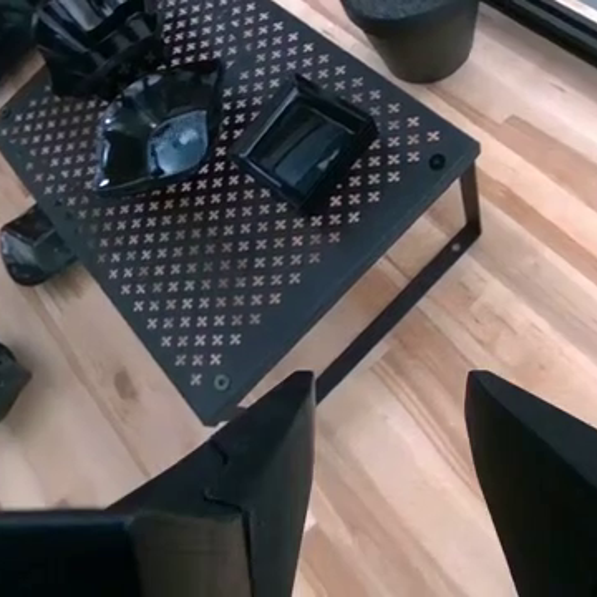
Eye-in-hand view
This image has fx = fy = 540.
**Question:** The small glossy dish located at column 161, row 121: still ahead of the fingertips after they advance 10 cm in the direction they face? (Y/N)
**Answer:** Y

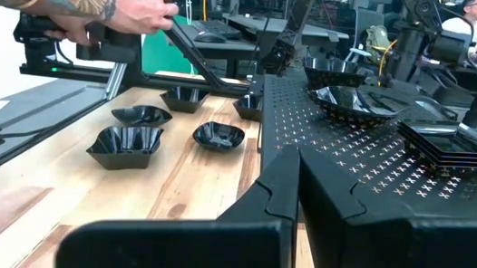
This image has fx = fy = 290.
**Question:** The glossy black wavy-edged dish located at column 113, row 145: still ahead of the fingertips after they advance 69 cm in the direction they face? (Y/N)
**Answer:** N

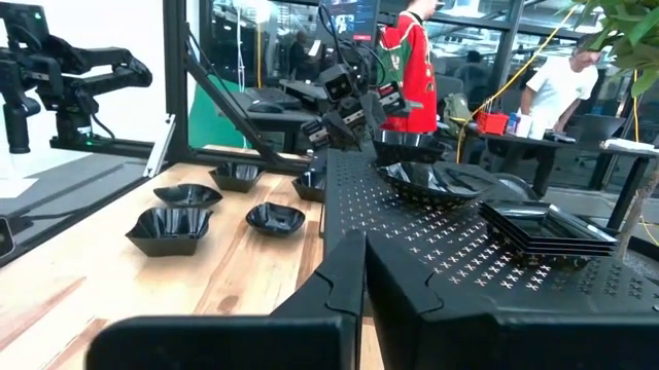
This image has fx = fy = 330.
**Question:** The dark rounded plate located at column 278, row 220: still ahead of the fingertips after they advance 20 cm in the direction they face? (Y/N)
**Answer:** Y

